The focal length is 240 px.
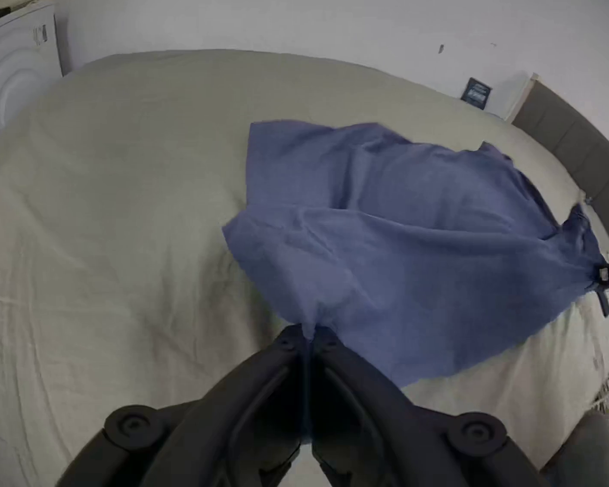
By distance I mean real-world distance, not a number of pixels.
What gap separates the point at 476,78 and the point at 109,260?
1432 millimetres

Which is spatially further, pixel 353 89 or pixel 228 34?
pixel 228 34

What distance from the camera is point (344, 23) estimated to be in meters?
0.649

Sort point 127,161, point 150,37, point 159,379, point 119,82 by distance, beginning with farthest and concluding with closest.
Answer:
point 150,37, point 119,82, point 127,161, point 159,379

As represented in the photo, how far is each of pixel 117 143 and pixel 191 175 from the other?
15.5cm

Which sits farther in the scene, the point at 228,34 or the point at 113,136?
the point at 228,34

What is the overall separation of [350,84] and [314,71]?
0.402 ft

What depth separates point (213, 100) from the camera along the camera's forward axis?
370 millimetres

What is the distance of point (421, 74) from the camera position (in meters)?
0.815

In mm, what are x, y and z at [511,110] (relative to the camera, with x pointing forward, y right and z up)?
(890, 1157, 719)

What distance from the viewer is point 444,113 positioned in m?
0.604

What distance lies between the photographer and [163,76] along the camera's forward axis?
0.432 metres

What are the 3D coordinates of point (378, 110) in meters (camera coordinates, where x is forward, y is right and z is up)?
(0.468, 0.162, 0.292)

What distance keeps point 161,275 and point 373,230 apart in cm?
19.2

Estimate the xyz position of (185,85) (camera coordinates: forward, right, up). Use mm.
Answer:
(401, -252, 325)

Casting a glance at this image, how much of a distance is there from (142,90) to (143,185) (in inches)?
13.17

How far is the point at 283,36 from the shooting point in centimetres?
68.5

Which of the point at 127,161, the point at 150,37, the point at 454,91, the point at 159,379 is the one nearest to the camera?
the point at 159,379

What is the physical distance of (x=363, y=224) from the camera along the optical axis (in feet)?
0.712

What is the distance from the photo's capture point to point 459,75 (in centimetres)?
80.2

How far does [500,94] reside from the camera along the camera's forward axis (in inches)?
33.40

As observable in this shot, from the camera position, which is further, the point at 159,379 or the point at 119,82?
the point at 119,82

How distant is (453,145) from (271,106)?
1.299ft
